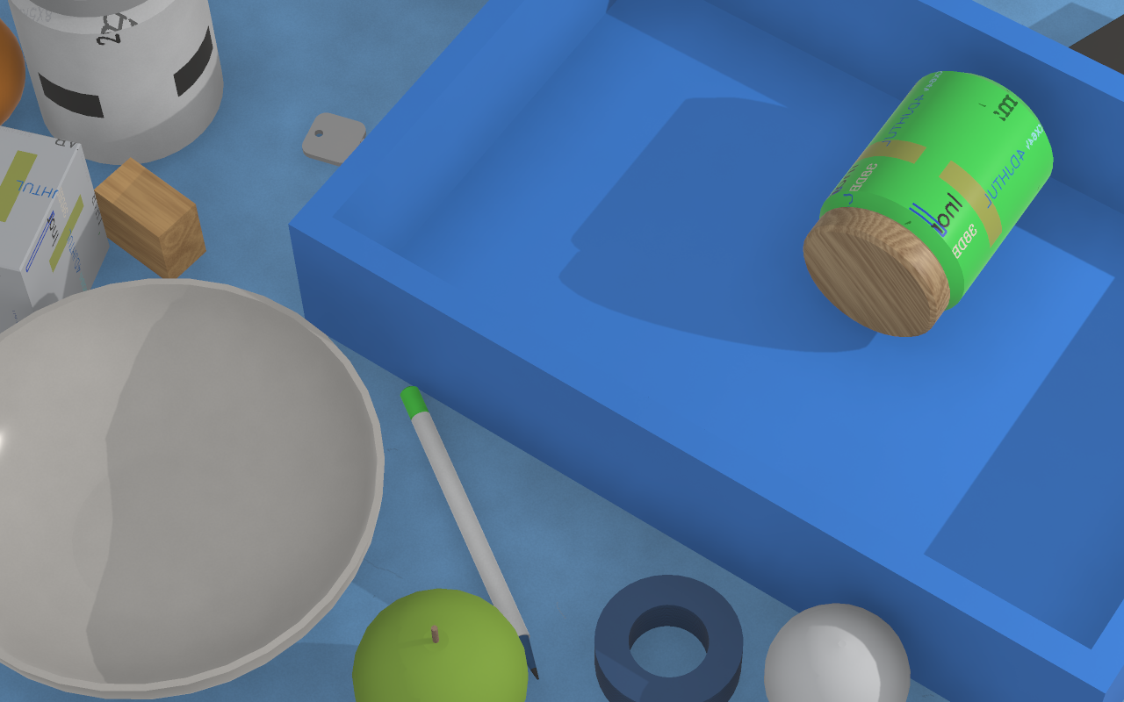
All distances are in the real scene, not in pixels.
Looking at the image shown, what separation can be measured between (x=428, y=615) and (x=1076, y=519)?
0.278 meters

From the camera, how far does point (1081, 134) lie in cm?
116.7

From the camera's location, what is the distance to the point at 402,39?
1254mm

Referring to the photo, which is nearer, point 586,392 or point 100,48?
point 586,392

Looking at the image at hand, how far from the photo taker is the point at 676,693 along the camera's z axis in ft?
3.450

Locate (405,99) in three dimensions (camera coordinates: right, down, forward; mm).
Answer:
(-67, -107, 1141)

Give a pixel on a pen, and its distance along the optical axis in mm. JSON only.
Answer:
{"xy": [465, 517], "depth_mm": 1108}

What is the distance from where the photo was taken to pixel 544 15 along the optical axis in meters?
1.197

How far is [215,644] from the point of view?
42.42 inches

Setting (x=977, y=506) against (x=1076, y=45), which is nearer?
(x=977, y=506)

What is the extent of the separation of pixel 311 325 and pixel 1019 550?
1.002 feet

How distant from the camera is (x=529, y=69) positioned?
3.975ft

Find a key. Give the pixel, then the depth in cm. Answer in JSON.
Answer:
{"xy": [333, 139], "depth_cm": 122.0}

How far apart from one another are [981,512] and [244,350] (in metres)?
0.315

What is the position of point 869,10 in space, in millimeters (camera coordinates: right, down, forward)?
(137, -151, 1191)

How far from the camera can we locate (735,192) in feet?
3.938

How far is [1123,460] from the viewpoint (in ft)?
3.685

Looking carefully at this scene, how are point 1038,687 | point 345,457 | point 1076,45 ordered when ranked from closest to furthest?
1. point 1038,687
2. point 345,457
3. point 1076,45

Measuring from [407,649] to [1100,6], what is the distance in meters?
0.481
